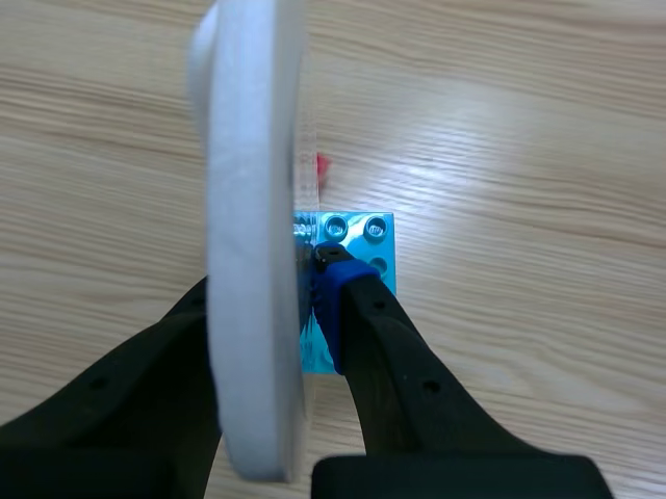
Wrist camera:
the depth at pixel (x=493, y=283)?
I'd say 224 mm.
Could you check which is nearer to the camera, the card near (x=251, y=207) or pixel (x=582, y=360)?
That would be the card near (x=251, y=207).
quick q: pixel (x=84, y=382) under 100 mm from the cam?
Yes
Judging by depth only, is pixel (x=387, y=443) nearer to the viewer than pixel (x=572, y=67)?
Yes
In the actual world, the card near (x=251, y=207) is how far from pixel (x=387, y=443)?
Roughly 48 mm in a straight line.
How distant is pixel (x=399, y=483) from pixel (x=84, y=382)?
53 mm or so.
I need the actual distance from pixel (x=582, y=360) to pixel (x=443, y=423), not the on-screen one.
About 198 mm apart.
